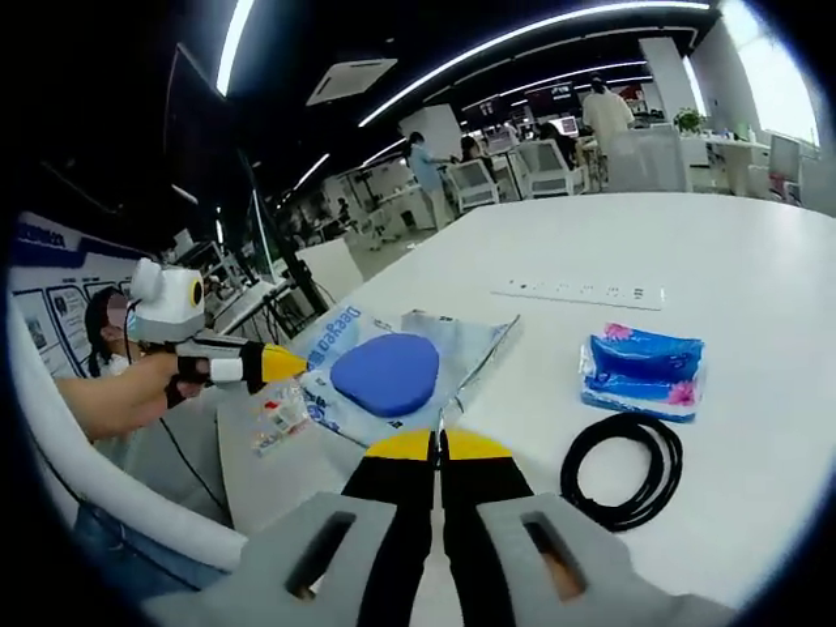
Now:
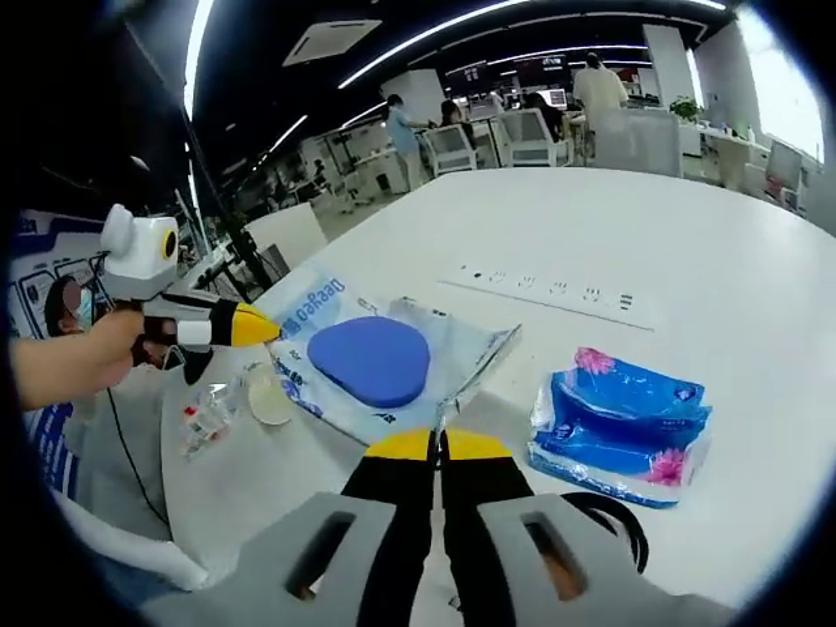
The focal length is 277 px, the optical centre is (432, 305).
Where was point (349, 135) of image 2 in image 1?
[370, 172]
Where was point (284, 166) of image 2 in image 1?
[307, 204]
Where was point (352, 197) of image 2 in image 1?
[378, 234]
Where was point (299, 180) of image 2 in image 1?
[324, 218]
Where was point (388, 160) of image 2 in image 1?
[413, 196]
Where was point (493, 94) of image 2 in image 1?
[507, 126]
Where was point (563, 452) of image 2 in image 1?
[605, 390]
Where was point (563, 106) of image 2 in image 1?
[575, 133]
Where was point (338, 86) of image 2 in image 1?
[359, 125]
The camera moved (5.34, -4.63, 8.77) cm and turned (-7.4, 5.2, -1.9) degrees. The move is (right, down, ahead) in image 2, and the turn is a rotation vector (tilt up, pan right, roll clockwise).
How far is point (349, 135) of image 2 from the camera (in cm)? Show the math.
Same point in image 1: (370, 172)
Lens distortion: too large to triangulate
Depth by eye ≈ 452.5 cm
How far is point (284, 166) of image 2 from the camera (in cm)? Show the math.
Same point in image 1: (307, 204)
Lens distortion: too large to triangulate
Depth by eye ≈ 432.3 cm
